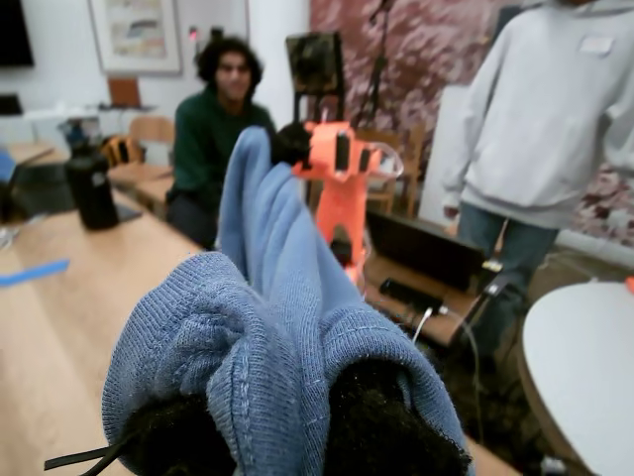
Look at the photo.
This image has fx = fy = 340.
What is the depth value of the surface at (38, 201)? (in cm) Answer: 103.6 centimeters
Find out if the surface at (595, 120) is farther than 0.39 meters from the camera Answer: yes
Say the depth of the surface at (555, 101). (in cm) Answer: 82.8 centimeters
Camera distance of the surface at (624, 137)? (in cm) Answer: 79.4 centimeters
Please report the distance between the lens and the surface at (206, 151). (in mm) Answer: 1430 millimeters
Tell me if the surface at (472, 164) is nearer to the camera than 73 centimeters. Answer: no
